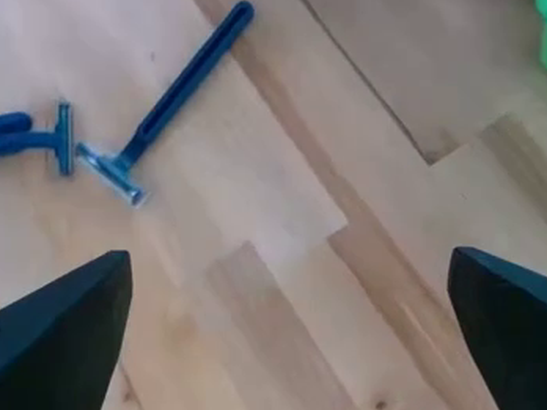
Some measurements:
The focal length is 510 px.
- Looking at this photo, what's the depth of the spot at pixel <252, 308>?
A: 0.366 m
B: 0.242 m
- B
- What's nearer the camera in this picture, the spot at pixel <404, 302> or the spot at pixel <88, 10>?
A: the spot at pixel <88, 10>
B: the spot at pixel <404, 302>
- B
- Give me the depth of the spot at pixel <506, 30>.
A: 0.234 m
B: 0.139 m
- A
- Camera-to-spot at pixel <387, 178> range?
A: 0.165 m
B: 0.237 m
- B
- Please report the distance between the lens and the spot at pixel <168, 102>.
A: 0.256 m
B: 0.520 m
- A
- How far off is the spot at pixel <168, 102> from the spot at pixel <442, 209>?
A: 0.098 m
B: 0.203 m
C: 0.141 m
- C
